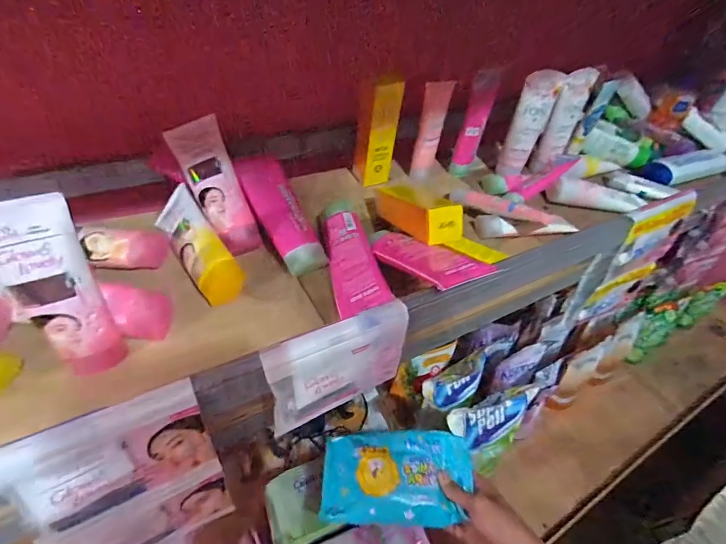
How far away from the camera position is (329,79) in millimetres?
520

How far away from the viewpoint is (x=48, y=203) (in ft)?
0.817

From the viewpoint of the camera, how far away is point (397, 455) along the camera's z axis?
0.509 m

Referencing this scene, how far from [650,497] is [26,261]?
2.918ft

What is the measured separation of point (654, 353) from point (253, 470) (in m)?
0.855

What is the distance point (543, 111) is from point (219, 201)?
447 millimetres

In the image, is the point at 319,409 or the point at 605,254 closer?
the point at 319,409

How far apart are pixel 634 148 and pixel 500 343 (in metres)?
0.395

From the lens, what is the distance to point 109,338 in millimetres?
321

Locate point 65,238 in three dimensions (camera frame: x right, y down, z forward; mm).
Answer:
(-194, -22, 262)

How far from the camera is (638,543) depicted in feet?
2.296

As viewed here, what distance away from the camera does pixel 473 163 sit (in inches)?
23.72

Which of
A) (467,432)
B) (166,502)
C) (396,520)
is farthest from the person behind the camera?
(467,432)

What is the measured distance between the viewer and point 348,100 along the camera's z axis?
1.720ft

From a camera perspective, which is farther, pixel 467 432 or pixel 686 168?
pixel 686 168

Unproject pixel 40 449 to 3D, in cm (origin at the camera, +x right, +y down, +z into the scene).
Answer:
(-17.5, 9.6, 21.8)

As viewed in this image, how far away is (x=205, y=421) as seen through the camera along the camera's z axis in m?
0.262

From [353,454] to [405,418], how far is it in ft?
0.882

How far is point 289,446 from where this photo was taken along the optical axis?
68.6 centimetres

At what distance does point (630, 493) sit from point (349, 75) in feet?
2.675

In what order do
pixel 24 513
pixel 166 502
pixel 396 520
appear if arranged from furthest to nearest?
pixel 396 520, pixel 166 502, pixel 24 513

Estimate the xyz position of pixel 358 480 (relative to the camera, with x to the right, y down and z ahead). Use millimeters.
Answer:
(-5, 253, 488)

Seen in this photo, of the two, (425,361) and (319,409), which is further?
(425,361)
